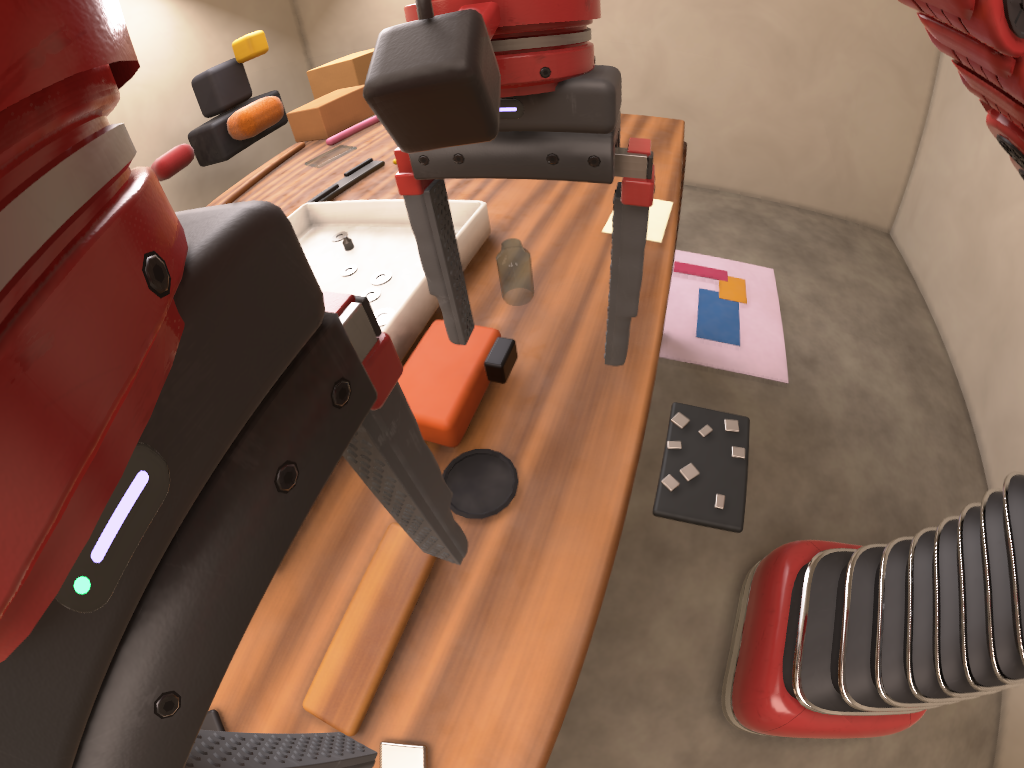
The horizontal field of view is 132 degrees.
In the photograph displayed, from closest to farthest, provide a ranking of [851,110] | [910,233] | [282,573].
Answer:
[282,573] < [851,110] < [910,233]

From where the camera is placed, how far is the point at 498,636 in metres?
0.29

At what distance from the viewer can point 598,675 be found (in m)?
0.86

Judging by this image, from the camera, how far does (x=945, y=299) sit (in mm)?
1328

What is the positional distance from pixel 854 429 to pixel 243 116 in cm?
277.6

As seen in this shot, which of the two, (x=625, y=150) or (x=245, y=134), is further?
(x=245, y=134)

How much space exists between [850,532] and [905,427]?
53.2cm

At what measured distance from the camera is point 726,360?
141.5 cm

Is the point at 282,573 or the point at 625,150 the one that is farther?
the point at 282,573

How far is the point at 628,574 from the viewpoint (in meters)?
1.02

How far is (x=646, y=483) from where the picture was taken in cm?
117.5

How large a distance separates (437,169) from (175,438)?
6.11 inches

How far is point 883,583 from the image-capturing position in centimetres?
55.4

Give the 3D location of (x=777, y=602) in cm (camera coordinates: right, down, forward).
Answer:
(54.2, 44.6, 71.5)

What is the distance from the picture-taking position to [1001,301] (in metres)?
0.92

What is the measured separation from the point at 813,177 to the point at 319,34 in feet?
10.70

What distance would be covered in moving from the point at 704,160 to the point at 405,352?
7.900ft

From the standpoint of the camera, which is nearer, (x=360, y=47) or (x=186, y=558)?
(x=186, y=558)

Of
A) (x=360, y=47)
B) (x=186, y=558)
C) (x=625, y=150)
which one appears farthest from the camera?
(x=360, y=47)

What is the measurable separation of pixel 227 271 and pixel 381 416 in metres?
0.06

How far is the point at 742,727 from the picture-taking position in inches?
26.00

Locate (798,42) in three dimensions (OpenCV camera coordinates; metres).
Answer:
(1.431, -1.706, 1.409)

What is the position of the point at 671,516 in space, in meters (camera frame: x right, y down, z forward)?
(0.129, 0.107, 0.331)
